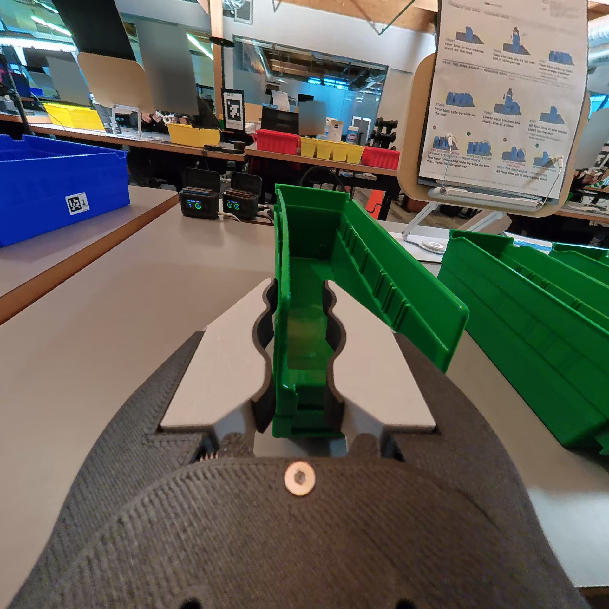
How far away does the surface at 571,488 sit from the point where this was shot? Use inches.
approx. 7.7 inches
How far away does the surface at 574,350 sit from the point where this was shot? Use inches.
approx. 8.4 inches
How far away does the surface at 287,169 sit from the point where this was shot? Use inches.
approx. 70.8 inches
